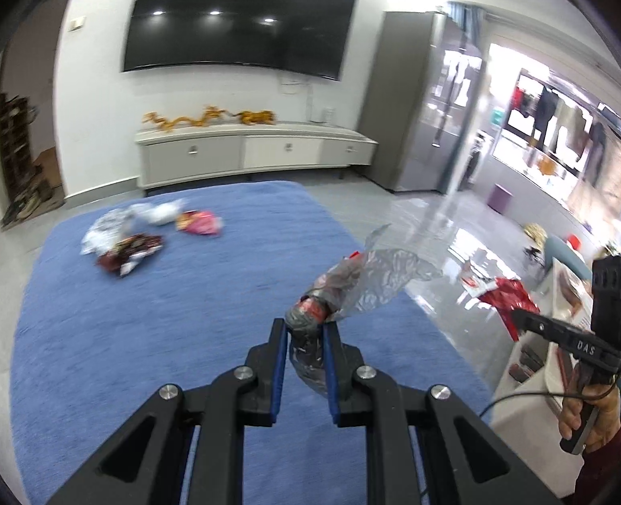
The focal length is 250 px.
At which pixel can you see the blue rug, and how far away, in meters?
[148,331], 0.222 meters

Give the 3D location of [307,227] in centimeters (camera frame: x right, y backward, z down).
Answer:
(-0.5, -43.7, -4.4)

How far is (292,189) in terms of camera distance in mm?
543

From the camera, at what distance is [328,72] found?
1516mm

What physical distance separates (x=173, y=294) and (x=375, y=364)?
0.26 metres

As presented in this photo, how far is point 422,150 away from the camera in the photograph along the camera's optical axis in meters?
1.86

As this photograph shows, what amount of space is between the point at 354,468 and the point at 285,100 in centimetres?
195.4

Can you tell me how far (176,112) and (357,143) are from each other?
1.39m

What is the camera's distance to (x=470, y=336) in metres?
0.92

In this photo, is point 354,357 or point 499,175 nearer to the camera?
point 354,357

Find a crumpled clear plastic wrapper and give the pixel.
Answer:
(365,287)

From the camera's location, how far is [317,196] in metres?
1.68

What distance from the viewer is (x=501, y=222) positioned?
8.248ft

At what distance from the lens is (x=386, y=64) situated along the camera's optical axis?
1.60 metres

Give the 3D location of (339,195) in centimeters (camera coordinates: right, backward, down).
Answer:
(21.3, -176.3, -41.5)

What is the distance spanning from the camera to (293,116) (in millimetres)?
1709

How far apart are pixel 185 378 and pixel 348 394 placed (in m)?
0.20

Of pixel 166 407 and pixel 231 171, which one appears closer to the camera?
pixel 166 407

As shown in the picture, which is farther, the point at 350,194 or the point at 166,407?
the point at 350,194
